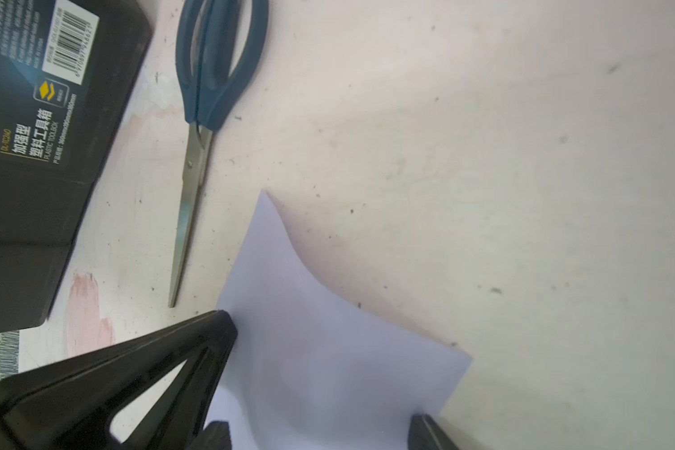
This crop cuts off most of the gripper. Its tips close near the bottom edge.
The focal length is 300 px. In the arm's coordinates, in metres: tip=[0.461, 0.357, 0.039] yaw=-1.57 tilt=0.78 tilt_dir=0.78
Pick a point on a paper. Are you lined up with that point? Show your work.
Paper: at (328, 380)
Where the gripper would land, going straight down: (352, 411)
Offset right in the image ≈ -0.011 m
Offset up in the image ≈ 0.009 m
Image right, in the arm's axes = (cos(yaw), sin(yaw)) = (cos(-1.57), sin(-1.57)) = (0.001, -1.000)
Image up, in the arm's axes = (-sin(yaw), cos(yaw)) = (1.000, 0.001)
Move = offset right × image right + offset up × image up = -0.011 × (0.001, -1.000) + 0.009 × (1.000, 0.001) = (0.009, 0.011) m
Goal = tip + move = (0.461, 0.357) + (0.009, 0.011) = (0.470, 0.368) m
Distance to move = √(0.009² + 0.011²) = 0.014 m
Lined up (within 0.02 m)? 0.014 < 0.02, so yes
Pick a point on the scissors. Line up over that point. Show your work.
Scissors: at (211, 90)
Where the gripper would land, going straight down: (352, 411)
Offset right in the image ≈ -0.072 m
Offset up in the image ≈ 0.133 m
Image right, in the arm's axes = (cos(yaw), sin(yaw)) = (cos(-1.57), sin(-1.57)) = (0.001, -1.000)
Image up, in the arm's axes = (-sin(yaw), cos(yaw)) = (1.000, 0.001)
Move = offset right × image right + offset up × image up = -0.072 × (0.001, -1.000) + 0.133 × (1.000, 0.001) = (0.133, 0.072) m
Goal = tip + move = (0.461, 0.357) + (0.133, 0.072) = (0.594, 0.429) m
Distance to move = √(0.133² + 0.072²) = 0.151 m
Lined up to begin with (within 0.02 m)? 0.151 ≥ 0.02, so no
